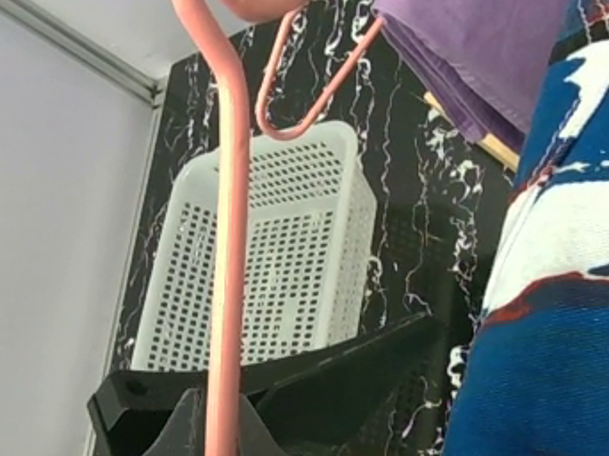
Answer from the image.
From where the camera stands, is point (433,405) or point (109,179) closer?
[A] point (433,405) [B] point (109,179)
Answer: A
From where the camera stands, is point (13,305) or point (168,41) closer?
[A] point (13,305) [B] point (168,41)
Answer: A
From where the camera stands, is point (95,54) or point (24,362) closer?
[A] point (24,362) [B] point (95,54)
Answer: A
